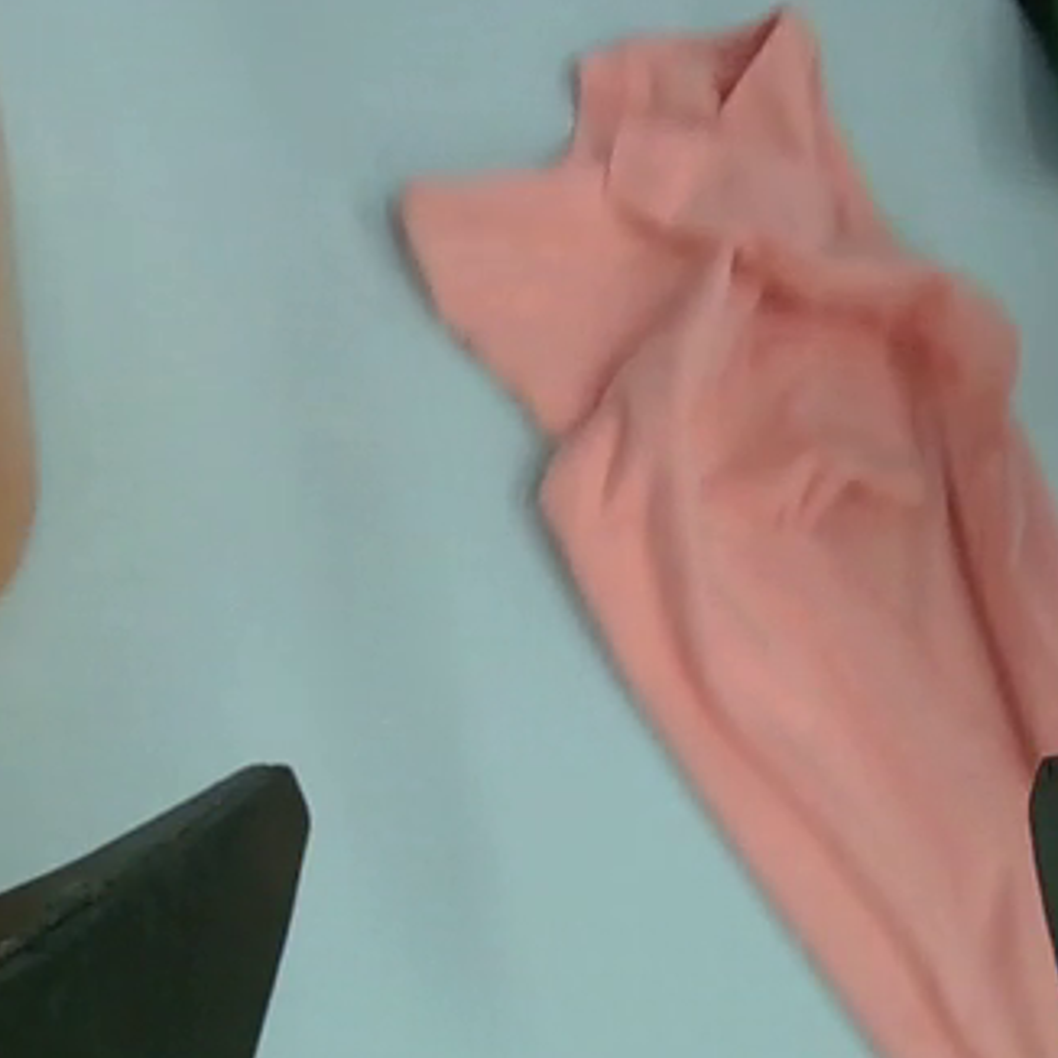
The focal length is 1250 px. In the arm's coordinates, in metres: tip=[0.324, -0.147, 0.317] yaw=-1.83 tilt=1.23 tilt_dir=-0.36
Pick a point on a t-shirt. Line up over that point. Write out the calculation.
T-shirt: at (796, 504)
Where the gripper would land: (416, 972)
Offset right in the image ≈ 0.141 m
Offset up in the image ≈ 0.189 m
Image right, in the arm's axes = (cos(yaw), sin(yaw)) = (cos(-1.83), sin(-1.83)) = (-0.256, -0.967)
Image up, in the arm's axes = (-sin(yaw), cos(yaw)) = (0.967, -0.256)
Move = offset right · image right + offset up · image up = 0.141 · (-0.256, -0.967) + 0.189 · (0.967, -0.256) = (0.147, -0.185) m
New position = tip + move = (0.324, -0.147) + (0.147, -0.185) = (0.471, -0.332) m
Distance to move = √(0.147² + (-0.185)²) = 0.236 m
Lined up before moving (within 0.02 m)? 0.236 ≥ 0.02, so no
